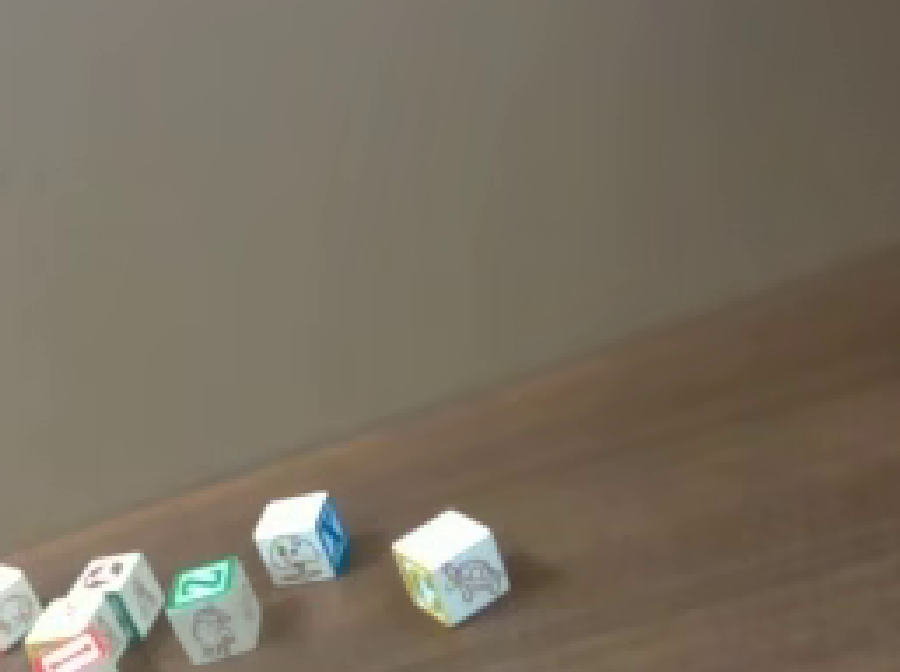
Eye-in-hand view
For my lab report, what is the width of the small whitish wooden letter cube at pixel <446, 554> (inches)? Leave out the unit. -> 1.5
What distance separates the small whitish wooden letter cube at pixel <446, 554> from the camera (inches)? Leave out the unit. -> 17.5
